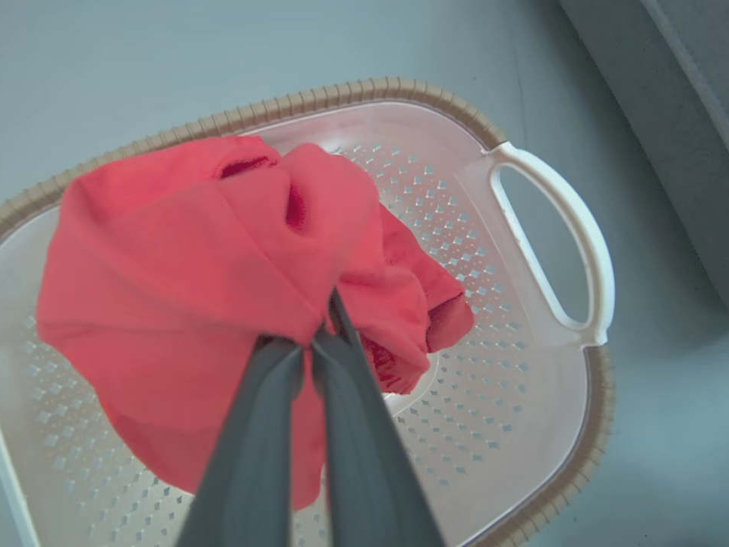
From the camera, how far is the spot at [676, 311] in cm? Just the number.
40.2
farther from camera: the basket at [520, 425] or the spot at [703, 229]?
spot at [703, 229]
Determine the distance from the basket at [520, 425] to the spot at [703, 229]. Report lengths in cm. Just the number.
28.0
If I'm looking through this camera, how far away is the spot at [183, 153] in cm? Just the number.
14.7
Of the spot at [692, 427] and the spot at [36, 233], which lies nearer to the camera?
spot at [36, 233]
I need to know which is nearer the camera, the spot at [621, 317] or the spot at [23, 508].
spot at [23, 508]
